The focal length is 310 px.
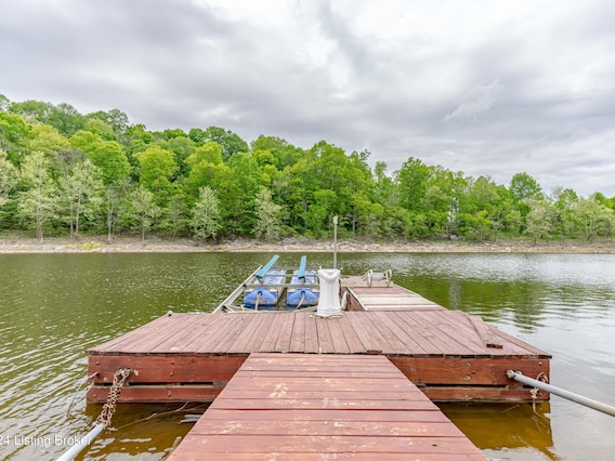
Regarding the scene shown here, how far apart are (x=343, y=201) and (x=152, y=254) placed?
33.1 metres

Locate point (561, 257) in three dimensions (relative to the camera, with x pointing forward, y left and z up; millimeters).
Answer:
(36500, -30993, -3231)

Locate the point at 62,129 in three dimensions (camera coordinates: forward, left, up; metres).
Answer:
(62.24, 48.25, 19.97)

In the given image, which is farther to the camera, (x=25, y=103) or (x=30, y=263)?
(x=25, y=103)

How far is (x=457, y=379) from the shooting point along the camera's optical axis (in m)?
4.36

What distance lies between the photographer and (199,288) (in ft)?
49.8

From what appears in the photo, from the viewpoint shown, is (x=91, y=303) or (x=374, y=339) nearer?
(x=374, y=339)

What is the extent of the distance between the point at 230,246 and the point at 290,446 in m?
42.9

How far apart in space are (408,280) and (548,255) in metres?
31.6

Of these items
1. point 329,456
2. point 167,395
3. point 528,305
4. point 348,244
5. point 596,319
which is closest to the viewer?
point 329,456

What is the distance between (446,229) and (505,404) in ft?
190

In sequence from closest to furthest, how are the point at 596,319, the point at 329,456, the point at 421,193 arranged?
the point at 329,456 → the point at 596,319 → the point at 421,193

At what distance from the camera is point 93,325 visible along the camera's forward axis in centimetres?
922

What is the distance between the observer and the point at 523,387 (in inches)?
172

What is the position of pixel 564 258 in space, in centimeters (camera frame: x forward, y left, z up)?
(3481, -2995, -321)

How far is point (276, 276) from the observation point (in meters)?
14.2

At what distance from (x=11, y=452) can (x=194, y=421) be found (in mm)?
2071

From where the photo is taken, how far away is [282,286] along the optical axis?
35.8 ft

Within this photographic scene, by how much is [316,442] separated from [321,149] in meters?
59.3

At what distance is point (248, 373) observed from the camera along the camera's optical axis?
146 inches

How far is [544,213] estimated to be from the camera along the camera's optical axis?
55555mm

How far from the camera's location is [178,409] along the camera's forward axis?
4.56 metres
